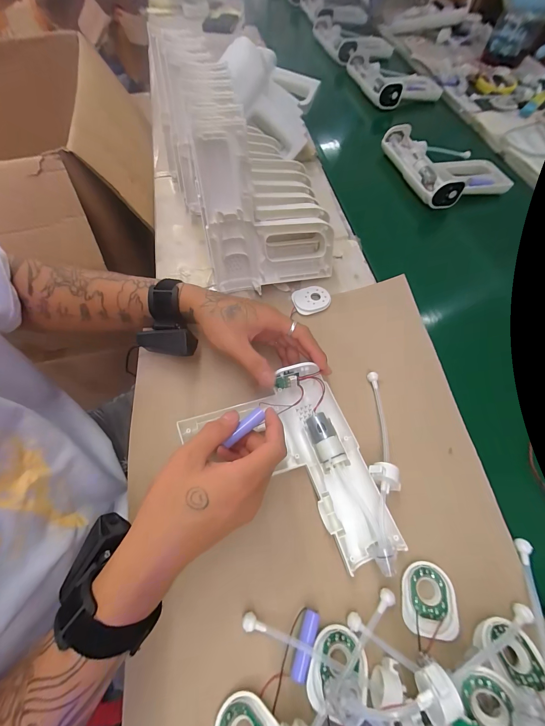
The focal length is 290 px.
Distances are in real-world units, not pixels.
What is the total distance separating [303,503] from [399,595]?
0.119 meters

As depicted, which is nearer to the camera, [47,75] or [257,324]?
[257,324]

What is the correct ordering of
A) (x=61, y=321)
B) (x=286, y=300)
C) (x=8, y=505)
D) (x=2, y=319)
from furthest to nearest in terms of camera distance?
(x=286, y=300) → (x=61, y=321) → (x=2, y=319) → (x=8, y=505)

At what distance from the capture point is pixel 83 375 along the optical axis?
2.532 ft

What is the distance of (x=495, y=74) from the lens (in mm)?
730

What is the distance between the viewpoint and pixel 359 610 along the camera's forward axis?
0.271 meters

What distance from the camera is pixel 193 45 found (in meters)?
0.413

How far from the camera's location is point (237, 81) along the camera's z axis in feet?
1.667

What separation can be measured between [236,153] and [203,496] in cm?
36.4

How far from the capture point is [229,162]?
13.46 inches

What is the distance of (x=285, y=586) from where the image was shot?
0.933 ft

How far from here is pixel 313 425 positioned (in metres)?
0.328

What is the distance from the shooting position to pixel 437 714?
205mm

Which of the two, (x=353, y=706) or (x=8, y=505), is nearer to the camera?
(x=353, y=706)

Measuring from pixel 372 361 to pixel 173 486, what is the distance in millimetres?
280

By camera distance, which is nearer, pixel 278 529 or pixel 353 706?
pixel 353 706

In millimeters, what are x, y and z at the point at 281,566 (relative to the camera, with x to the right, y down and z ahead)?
(9, 210, 296)

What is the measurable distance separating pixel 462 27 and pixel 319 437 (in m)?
1.258

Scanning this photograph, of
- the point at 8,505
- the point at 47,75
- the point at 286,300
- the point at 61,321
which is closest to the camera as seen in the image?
the point at 8,505

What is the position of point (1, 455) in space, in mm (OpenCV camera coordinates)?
(-236, 80, 250)

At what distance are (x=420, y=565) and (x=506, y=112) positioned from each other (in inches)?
38.48

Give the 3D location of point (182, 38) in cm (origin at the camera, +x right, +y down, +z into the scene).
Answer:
(-13.4, -48.1, 42.6)

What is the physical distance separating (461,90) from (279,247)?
75.1cm
